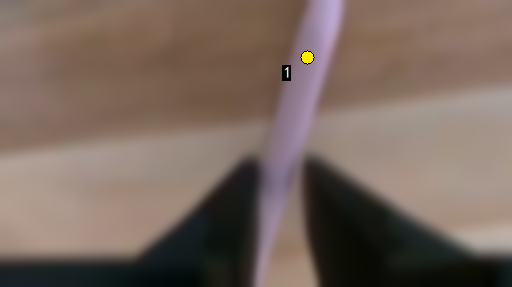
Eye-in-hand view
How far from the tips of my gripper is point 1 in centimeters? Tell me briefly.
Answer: From the fingertips, the distance to point 1 comes to 3.2 cm.
